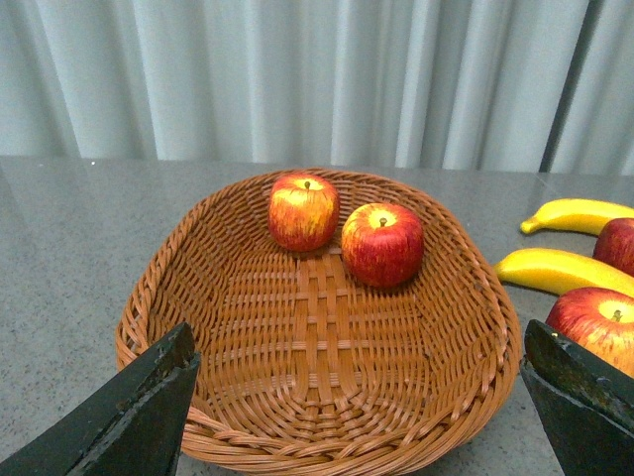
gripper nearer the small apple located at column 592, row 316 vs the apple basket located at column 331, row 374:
apple basket
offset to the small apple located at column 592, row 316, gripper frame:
right by 16.3 cm, then down by 9.2 cm, then forward by 11.1 cm
